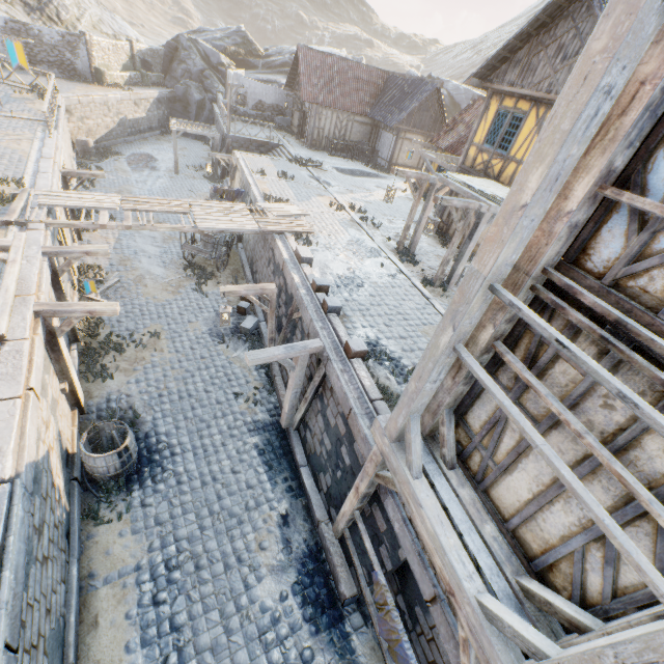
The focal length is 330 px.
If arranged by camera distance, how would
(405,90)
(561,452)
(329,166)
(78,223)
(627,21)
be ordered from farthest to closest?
(405,90)
(329,166)
(78,223)
(561,452)
(627,21)

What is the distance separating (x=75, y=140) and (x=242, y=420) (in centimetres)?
2548

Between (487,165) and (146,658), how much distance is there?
57.3 ft

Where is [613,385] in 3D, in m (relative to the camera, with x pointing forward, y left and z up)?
(2.34, -1.99, -0.38)

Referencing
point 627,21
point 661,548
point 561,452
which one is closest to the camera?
point 627,21

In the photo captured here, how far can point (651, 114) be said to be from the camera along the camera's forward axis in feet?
8.48

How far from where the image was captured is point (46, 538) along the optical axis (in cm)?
518

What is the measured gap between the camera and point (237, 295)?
9008 mm

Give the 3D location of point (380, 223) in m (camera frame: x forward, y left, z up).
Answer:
(15.77, -2.29, 5.15)

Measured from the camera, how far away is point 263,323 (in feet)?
41.7

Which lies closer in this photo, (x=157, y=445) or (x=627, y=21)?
(x=627, y=21)

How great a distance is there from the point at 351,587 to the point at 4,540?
17.9 ft

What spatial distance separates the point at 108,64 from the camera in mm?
28406

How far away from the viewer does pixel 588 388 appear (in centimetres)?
330

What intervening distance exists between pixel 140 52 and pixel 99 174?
28566mm

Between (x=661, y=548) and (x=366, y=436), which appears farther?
(x=366, y=436)

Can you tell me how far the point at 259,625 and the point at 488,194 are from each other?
12.9 m

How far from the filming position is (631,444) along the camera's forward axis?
3.00 m

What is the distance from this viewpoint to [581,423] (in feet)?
10.5

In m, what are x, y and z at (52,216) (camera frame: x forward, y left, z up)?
(9.87, 8.31, 3.44)

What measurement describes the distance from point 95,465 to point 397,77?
103 feet

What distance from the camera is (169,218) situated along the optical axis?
18.7 meters

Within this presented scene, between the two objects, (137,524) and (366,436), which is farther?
(137,524)
